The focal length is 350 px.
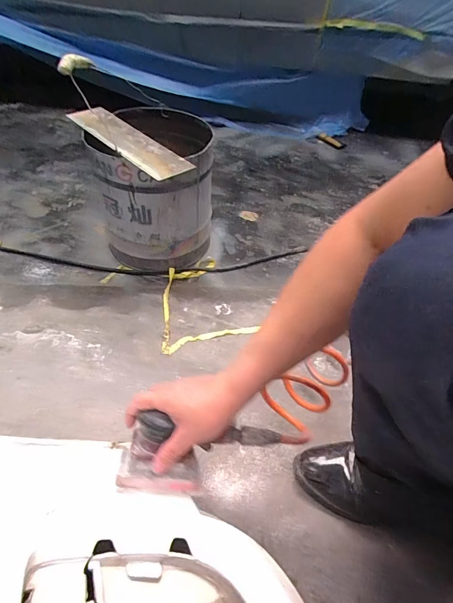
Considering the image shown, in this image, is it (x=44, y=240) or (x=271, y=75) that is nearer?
(x=44, y=240)

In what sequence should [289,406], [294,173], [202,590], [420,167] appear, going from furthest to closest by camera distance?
1. [294,173]
2. [289,406]
3. [202,590]
4. [420,167]

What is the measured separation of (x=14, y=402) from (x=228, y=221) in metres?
0.755

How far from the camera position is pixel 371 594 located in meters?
0.413

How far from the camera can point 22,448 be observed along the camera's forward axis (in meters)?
0.460

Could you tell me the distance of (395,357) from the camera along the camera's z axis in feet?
0.597

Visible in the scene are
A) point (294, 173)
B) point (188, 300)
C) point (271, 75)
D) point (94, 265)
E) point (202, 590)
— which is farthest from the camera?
point (271, 75)

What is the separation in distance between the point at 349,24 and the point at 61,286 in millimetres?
1420

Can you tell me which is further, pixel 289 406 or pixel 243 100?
pixel 243 100

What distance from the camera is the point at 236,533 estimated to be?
36.5 cm

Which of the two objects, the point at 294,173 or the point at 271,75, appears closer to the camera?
the point at 294,173

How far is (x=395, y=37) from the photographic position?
1.340 metres

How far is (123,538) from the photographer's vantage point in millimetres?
337

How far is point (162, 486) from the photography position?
39.3 cm

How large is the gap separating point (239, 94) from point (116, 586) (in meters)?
1.760

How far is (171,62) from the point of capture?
1.517 m

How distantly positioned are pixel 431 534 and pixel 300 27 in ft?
5.268

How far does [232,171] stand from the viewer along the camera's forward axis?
4.335 ft

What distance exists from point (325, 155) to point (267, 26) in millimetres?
571

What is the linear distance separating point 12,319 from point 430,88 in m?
1.770

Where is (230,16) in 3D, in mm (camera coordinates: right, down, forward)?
(17, -1138, 1388)

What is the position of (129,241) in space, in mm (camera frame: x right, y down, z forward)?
(-241, -150, 868)

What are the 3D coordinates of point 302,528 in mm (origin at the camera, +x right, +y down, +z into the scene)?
(100, 300, 460)
